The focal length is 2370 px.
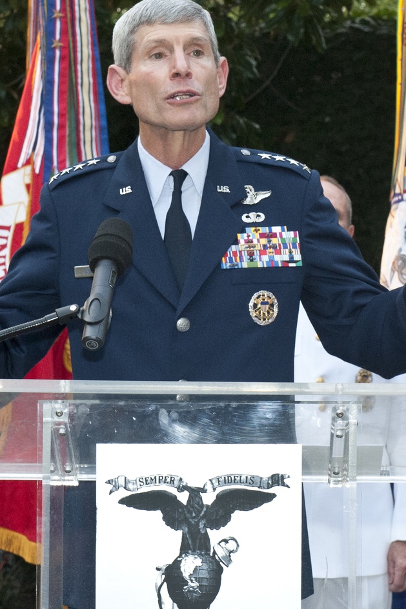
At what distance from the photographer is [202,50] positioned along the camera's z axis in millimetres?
4565

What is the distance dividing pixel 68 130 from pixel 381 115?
15.7 feet

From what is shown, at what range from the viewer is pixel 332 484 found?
3.40m

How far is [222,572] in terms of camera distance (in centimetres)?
325

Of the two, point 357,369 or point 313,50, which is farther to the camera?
point 313,50

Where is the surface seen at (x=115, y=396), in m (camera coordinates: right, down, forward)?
(-0.12, 0.13, 3.36)

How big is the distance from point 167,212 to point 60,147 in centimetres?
437

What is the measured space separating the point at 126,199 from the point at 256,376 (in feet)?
1.56

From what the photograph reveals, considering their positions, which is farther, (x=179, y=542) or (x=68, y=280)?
(x=68, y=280)

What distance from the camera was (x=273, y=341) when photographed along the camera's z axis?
168 inches

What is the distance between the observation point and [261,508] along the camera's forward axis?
10.7ft

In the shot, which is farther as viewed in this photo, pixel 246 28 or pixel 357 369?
pixel 246 28

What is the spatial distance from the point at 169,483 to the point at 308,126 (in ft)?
34.3

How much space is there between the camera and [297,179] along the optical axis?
4.62 metres

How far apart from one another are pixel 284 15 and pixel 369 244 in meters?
2.06

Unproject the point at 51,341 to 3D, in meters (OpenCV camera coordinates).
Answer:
(-0.30, 0.07, 4.68)

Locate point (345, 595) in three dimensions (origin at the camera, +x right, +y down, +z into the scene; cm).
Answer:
(20, 41, 332)

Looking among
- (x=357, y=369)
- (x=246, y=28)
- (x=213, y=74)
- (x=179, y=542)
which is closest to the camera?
(x=179, y=542)

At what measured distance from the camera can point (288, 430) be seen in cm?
335

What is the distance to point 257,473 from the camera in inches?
129

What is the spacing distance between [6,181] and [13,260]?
4.18m

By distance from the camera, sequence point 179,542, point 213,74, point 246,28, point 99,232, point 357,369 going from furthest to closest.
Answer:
1. point 246,28
2. point 357,369
3. point 213,74
4. point 99,232
5. point 179,542

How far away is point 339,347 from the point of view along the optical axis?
450cm
